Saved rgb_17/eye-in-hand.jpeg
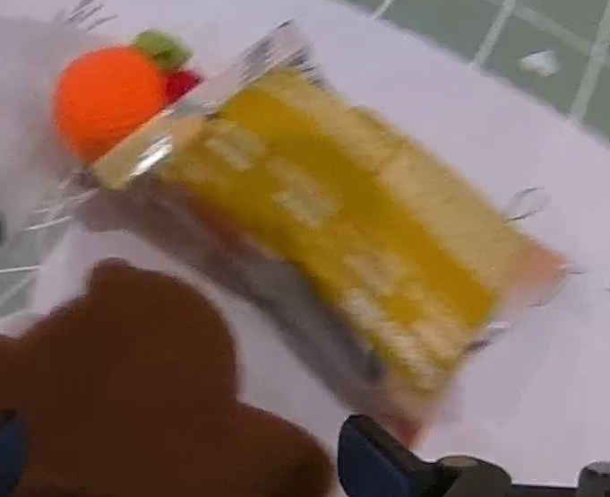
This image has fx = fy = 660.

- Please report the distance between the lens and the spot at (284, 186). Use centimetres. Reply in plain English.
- 19.3 centimetres or so.
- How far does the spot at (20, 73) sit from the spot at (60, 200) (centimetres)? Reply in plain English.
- My estimate is 6.8 centimetres.
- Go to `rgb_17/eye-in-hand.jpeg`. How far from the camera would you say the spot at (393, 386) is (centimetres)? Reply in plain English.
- It's about 18.7 centimetres away.
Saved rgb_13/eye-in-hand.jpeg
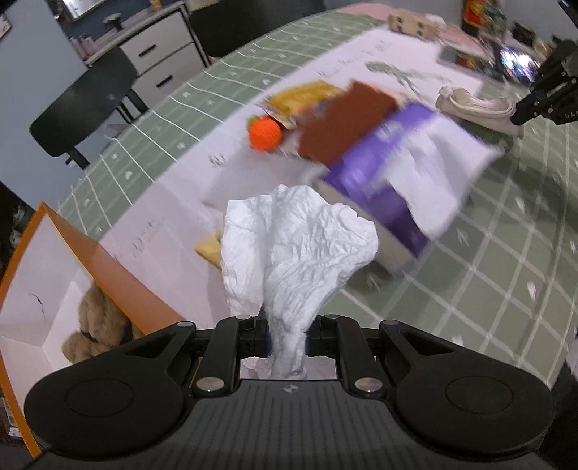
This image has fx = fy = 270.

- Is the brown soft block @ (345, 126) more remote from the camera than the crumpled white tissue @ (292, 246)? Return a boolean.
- True
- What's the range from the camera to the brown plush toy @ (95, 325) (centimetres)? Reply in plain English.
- Roughly 20.8 centimetres.
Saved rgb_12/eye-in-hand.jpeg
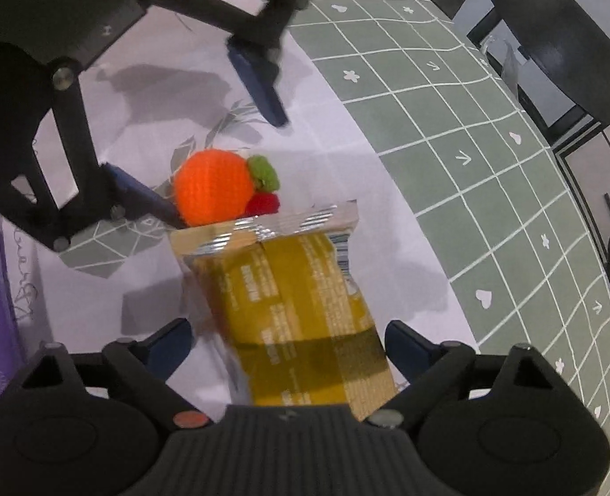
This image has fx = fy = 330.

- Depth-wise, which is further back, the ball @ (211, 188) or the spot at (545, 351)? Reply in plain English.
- Probably the spot at (545, 351).
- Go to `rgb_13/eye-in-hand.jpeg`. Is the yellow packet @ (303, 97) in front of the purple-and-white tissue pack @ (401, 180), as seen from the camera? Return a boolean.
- False
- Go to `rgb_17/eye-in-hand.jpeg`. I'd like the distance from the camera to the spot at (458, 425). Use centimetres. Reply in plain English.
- The camera is 20.5 centimetres from the spot at (458, 425).
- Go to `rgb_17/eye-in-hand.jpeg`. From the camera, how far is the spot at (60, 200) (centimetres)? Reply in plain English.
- That's 22.6 centimetres.
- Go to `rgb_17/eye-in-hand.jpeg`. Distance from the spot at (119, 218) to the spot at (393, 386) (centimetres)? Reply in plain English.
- 10.8 centimetres
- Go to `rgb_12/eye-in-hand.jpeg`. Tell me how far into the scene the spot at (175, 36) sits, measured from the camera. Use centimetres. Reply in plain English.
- 20.9 centimetres, roughly.
